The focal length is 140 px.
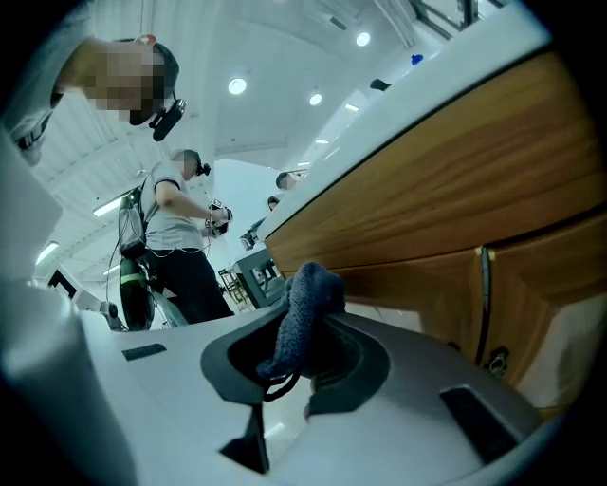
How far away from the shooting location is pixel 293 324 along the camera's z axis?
78mm

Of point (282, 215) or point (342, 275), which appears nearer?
point (342, 275)

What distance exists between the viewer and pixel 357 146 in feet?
0.249

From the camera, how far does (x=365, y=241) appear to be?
100 mm

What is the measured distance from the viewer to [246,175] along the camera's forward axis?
12.010ft

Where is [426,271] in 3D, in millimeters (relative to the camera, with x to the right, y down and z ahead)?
(77, 21, 72)

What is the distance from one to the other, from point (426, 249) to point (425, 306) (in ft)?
0.149

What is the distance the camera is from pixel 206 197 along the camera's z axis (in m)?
3.217

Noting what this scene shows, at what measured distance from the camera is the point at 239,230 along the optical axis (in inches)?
125.83

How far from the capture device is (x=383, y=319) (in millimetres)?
118

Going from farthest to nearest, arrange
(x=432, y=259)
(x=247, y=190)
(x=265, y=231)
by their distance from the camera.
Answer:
(x=247, y=190) > (x=265, y=231) > (x=432, y=259)

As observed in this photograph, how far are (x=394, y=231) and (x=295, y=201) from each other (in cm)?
9.8

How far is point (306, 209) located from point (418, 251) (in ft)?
0.326

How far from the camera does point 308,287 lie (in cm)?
9.3

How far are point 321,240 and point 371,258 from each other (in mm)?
53

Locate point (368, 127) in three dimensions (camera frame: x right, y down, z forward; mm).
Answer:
(38, -63, 65)

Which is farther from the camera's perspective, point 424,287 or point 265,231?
point 265,231
